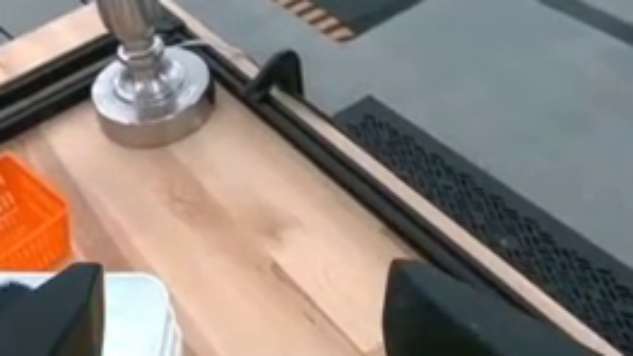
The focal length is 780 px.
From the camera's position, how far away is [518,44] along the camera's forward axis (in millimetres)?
2302

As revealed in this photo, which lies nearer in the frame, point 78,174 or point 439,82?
point 78,174

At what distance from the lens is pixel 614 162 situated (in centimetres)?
196.2

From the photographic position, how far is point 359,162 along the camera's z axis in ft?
2.444

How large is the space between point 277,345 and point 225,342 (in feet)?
0.137

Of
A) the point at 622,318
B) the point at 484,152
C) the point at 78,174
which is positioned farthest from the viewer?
the point at 484,152

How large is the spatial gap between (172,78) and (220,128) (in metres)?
0.072

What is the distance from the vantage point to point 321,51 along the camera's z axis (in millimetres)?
2335

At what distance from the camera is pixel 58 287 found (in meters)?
0.092

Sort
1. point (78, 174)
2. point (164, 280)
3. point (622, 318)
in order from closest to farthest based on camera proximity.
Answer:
point (164, 280) → point (78, 174) → point (622, 318)

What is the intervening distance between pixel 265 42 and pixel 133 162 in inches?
65.51

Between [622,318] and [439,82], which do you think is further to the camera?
[439,82]

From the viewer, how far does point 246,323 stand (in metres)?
0.636

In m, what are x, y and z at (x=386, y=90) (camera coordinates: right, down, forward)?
(0.176, -0.237, 2.191)

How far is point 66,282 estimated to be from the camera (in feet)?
0.311

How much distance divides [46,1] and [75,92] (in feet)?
6.041

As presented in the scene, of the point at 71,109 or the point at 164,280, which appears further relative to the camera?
the point at 71,109

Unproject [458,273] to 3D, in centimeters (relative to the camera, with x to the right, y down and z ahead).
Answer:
(10.7, 7.4, 65.1)

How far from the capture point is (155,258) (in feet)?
2.252

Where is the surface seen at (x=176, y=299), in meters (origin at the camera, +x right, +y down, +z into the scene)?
(-0.119, 0.102, 0.656)

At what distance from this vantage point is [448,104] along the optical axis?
2.138m

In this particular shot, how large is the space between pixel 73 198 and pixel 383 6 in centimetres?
187.6

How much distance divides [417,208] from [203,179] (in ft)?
0.662
